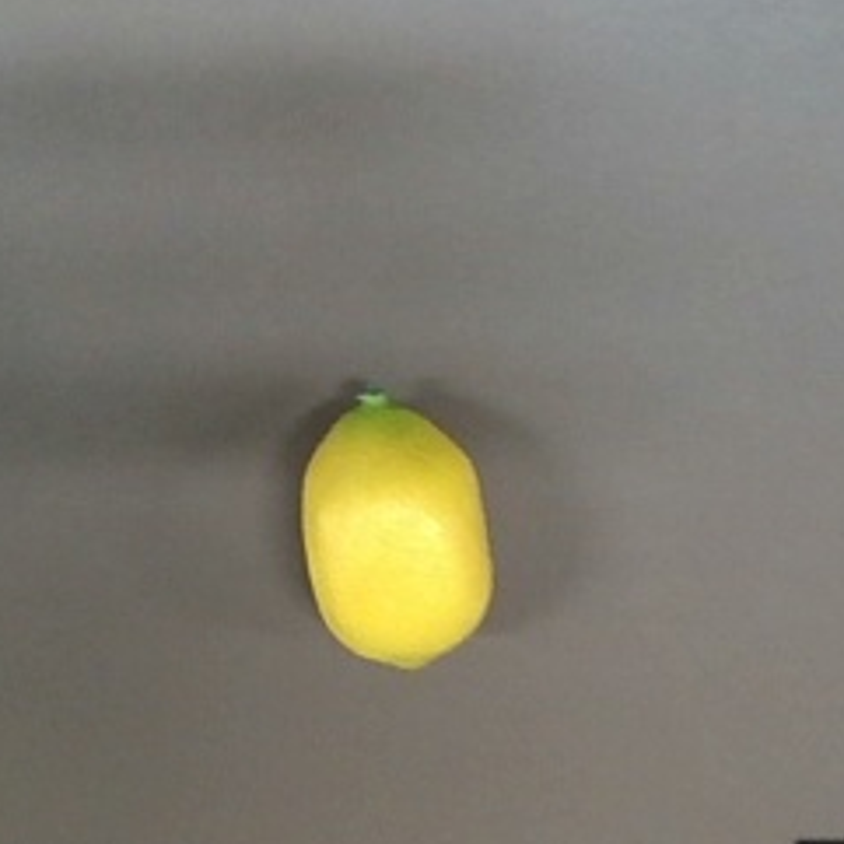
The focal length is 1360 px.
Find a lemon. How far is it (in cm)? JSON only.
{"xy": [390, 488], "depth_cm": 42.0}
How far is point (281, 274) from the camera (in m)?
0.46
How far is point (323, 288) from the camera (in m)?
0.46
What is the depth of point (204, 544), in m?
0.49
